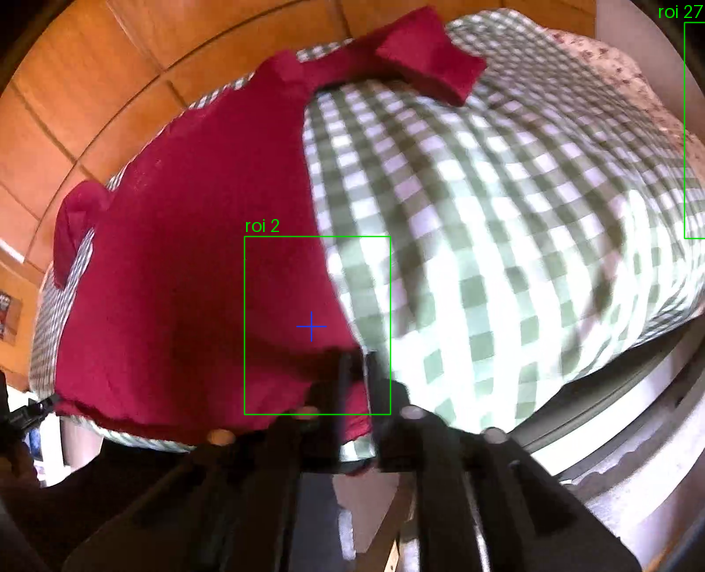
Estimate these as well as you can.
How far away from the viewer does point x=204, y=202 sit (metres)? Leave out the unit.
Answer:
0.179
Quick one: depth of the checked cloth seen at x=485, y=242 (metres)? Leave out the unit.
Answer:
0.126
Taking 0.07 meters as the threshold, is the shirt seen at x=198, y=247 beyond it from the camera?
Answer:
Yes
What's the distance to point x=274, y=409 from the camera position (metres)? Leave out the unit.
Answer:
0.117
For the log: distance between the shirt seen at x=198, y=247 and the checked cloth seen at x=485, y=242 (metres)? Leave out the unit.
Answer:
0.175
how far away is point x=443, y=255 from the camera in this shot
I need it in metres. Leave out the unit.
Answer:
0.123
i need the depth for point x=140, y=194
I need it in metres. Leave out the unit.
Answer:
0.203
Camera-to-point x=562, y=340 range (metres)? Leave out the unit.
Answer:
0.114
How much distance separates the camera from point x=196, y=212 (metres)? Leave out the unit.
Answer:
0.176
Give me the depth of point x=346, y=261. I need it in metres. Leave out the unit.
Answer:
0.138
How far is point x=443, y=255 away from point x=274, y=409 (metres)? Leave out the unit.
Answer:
0.109
